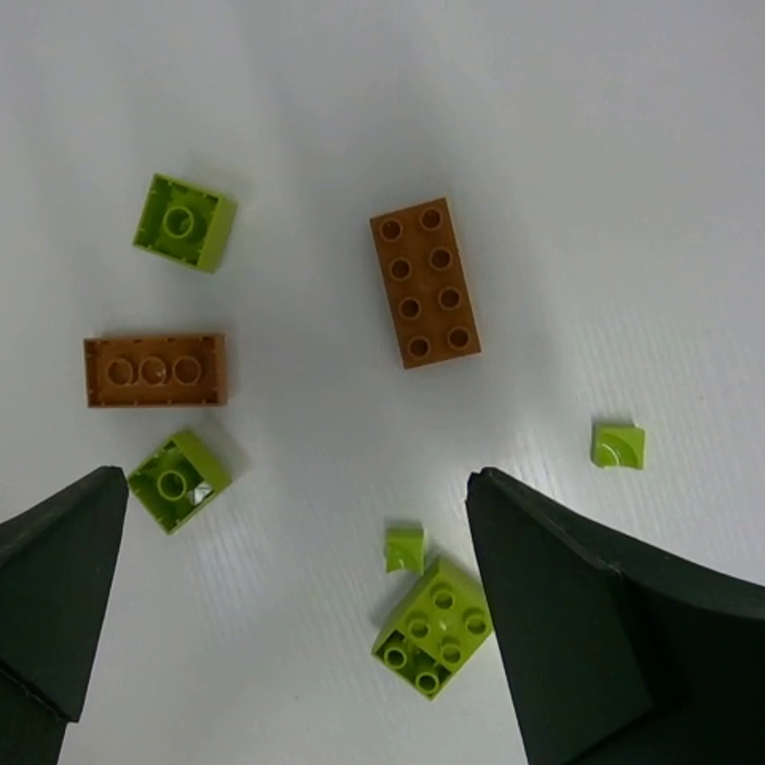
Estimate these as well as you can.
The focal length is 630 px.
Estimate the distance between the camera and the tiny yellow-green lego at (407, 542).
A: 5 inches
B: 10 inches
C: 3 inches
D: 1 inch

B

Would a 0.7 inches slot accommodate the orange-brown lego at (413, 238) widthwise?
A: Yes
B: No

B

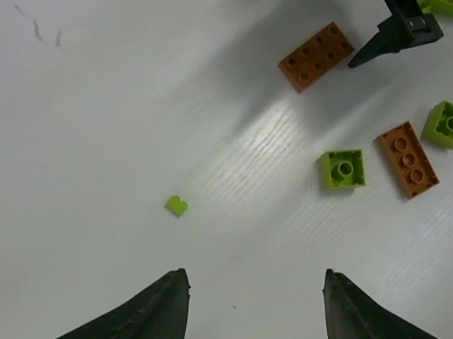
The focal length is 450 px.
Estimate the distance between the camera and the orange-brown lego at (324, 51).
A: 28 inches
B: 15 inches

B

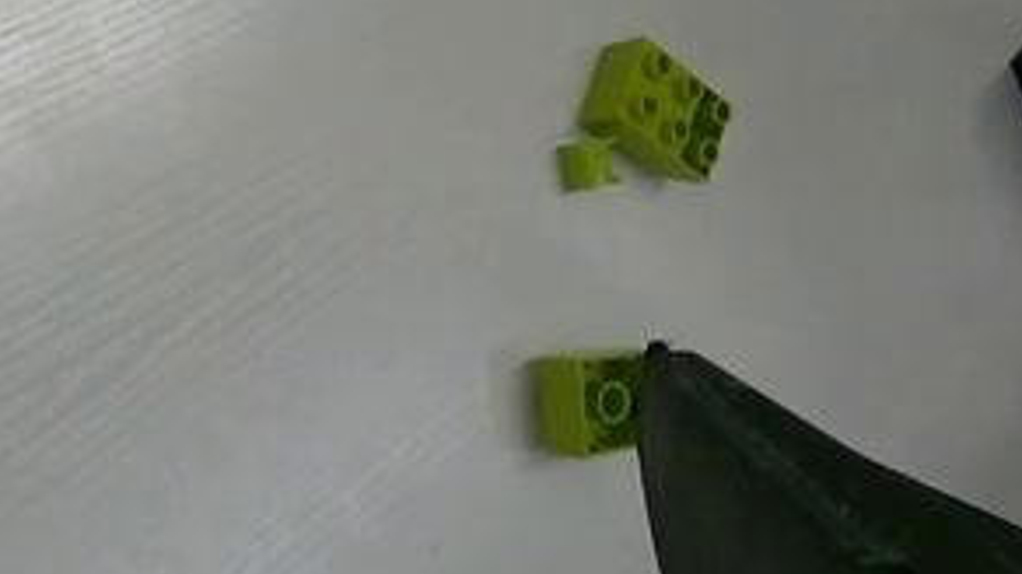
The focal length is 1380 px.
Estimate the distance between the camera and the tiny yellow-green lego at (649, 103).
A: 18 inches
B: 10 inches

A

